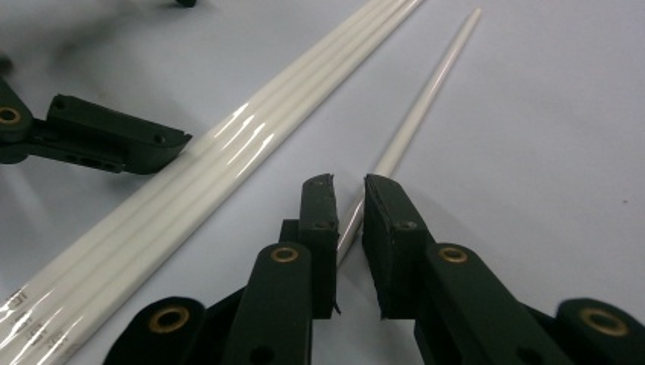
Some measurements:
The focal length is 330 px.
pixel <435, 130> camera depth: 12.6 centimeters
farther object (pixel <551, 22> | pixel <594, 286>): pixel <551, 22>
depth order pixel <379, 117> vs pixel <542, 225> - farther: pixel <379, 117>
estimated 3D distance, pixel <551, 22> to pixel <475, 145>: 7.6 centimeters
